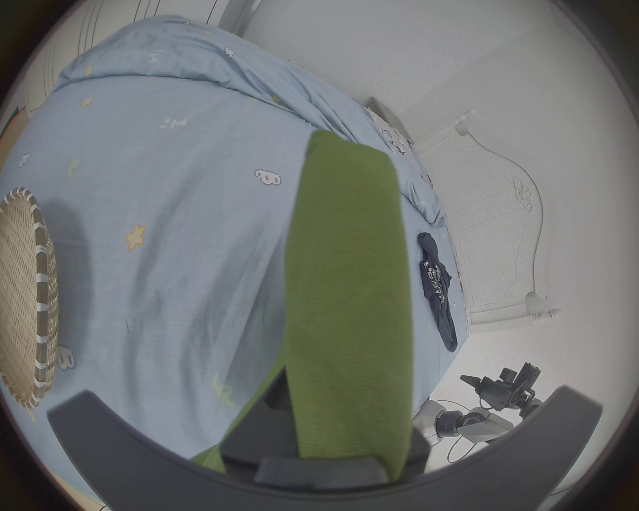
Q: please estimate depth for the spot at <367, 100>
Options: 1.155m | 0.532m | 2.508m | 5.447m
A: 1.155m
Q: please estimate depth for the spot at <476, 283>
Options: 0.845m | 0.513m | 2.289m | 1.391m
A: 0.845m
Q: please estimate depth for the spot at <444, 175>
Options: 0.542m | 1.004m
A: 1.004m
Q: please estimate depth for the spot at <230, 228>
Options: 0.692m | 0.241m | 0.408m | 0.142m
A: 0.241m
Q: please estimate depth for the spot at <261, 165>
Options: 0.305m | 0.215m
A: 0.305m
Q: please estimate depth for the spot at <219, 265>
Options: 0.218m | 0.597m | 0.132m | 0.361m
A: 0.218m
